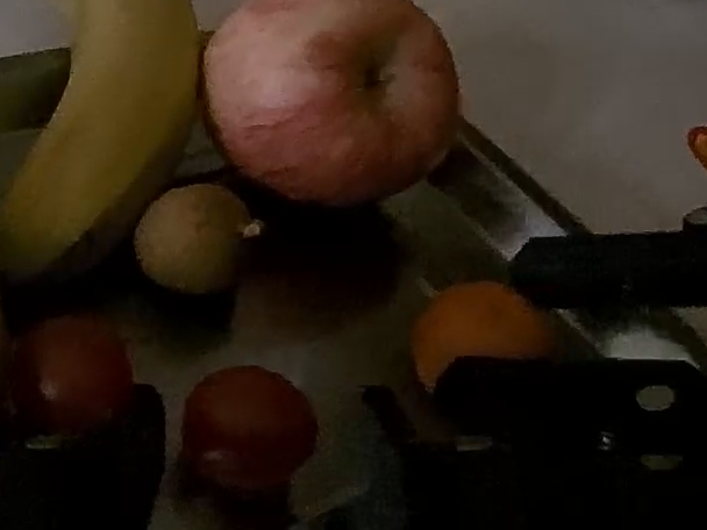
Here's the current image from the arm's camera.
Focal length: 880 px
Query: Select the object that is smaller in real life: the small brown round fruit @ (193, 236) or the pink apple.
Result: The small brown round fruit
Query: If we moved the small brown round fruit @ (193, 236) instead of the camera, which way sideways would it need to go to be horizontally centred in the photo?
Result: Right
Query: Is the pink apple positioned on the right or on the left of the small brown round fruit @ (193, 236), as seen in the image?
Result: Right
